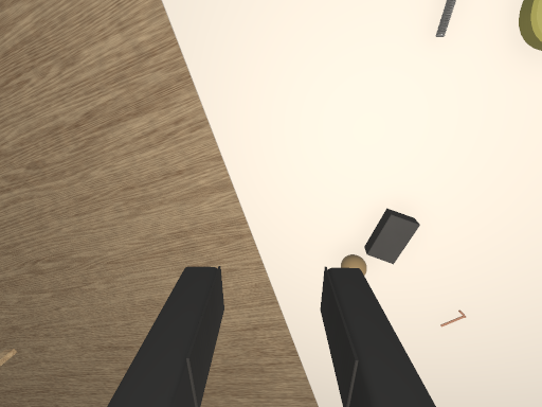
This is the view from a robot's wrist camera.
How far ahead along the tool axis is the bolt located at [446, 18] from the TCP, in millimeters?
265 mm

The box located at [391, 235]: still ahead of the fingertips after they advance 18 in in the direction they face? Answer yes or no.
No

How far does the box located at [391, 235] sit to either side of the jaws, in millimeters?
184 mm right

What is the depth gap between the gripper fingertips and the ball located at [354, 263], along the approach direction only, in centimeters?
26.1 cm

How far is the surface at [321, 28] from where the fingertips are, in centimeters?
34.3 cm

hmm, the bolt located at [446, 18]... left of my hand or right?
Right

